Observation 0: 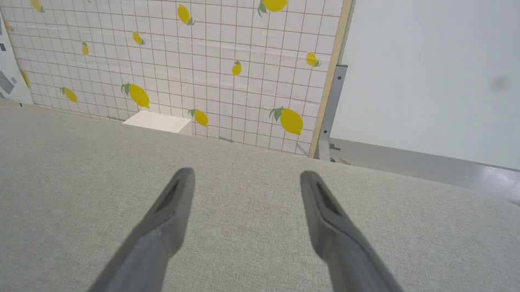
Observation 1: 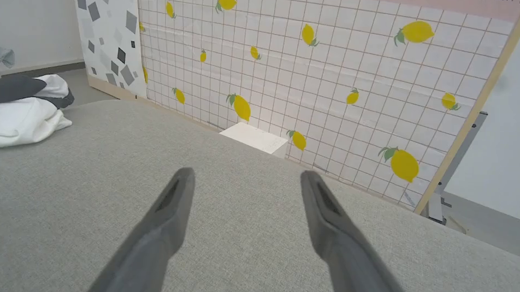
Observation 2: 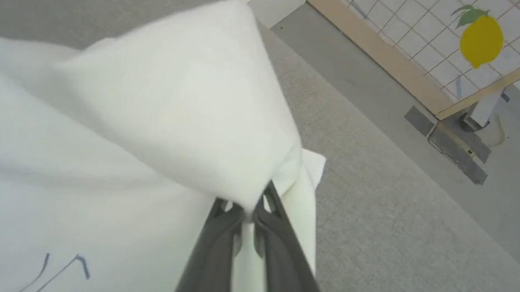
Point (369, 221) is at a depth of 205 millimetres.
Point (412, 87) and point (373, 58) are 124 millimetres apart.
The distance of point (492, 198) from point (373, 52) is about 475 millimetres.
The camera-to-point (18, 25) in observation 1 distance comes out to 1495 millimetres.
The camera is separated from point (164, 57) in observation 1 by 1198 millimetres.
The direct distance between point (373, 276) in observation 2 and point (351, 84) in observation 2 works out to 614 millimetres.
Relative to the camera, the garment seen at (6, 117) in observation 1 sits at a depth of 369 millimetres.
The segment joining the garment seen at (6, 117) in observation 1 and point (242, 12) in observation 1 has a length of 775 millimetres.
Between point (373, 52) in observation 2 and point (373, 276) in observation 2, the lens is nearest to point (373, 276) in observation 2.
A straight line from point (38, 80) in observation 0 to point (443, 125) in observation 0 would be 1659 millimetres long.
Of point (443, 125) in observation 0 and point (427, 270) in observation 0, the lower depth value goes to point (427, 270) in observation 0.
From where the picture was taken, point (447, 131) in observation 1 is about 758 millimetres away.
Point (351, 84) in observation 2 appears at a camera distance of 727 millimetres.
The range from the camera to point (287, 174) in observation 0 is 400 millimetres.
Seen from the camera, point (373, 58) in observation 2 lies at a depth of 749 millimetres.
